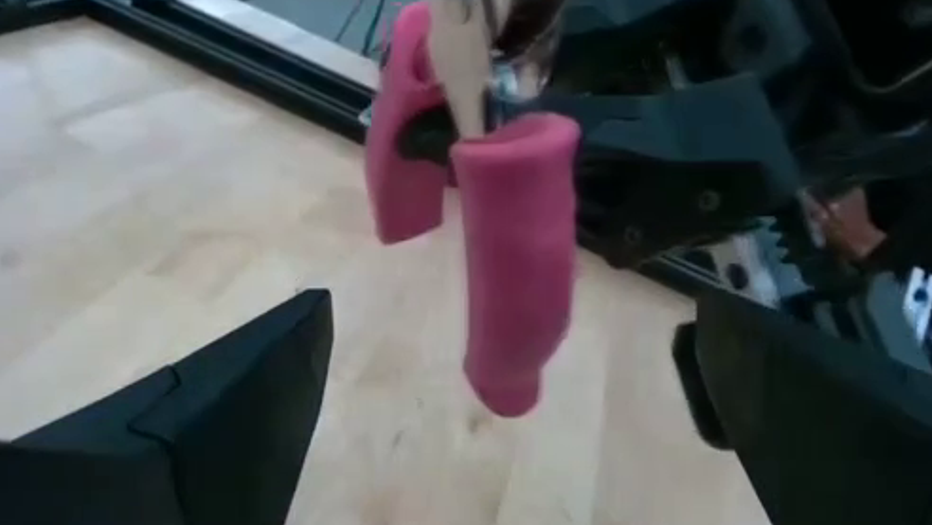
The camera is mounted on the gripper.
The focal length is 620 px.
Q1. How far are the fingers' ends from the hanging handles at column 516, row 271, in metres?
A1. The fingertips are 0.008 m from the hanging handles at column 516, row 271.

